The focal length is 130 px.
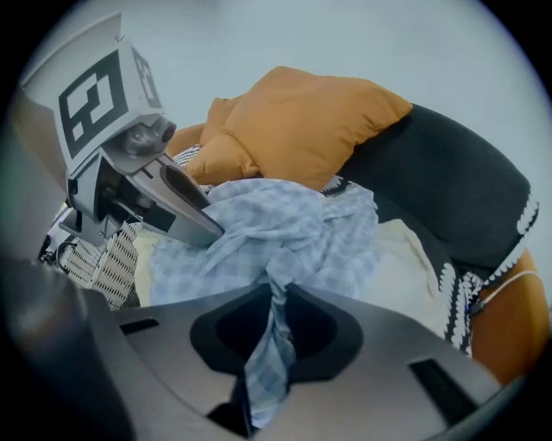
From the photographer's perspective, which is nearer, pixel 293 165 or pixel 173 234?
pixel 173 234

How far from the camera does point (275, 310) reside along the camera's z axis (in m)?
0.10

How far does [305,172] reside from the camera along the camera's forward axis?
0.25m

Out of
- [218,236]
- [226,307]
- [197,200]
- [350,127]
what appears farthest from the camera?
[350,127]

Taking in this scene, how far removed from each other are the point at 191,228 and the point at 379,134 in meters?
0.42

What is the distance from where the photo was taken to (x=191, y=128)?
0.69m

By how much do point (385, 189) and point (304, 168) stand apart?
230mm

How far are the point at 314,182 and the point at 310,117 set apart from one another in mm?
132

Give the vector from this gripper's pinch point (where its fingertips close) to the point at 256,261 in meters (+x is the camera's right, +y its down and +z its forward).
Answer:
(-0.013, -0.015, 0.011)

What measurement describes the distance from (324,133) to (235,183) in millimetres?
189

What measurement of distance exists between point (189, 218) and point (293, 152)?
0.23 meters

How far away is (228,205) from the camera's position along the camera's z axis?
0.474ft

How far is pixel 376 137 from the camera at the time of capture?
0.25 m

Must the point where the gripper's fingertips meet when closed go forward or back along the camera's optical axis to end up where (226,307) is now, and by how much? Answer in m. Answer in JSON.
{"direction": "back", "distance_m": 0.045}

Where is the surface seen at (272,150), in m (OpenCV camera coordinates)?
(-0.013, -0.150, 0.260)

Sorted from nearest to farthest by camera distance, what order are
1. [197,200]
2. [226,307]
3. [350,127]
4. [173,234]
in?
[226,307]
[173,234]
[197,200]
[350,127]

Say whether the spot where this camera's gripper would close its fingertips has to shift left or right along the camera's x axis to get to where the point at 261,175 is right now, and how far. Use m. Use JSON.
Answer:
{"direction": "left", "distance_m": 0.034}

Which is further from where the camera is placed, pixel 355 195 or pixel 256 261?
pixel 355 195

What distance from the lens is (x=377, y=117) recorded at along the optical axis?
18.7 centimetres

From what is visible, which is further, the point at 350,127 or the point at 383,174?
the point at 383,174

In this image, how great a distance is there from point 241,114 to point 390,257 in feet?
1.68

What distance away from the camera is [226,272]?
0.366ft

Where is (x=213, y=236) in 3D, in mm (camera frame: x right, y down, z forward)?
(-61, 15, 115)

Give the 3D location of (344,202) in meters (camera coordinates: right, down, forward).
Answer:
(0.138, -0.036, 0.254)

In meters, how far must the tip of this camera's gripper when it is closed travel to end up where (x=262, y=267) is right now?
0.02

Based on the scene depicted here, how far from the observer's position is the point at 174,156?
708 mm

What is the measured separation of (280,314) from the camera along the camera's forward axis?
3.87 inches
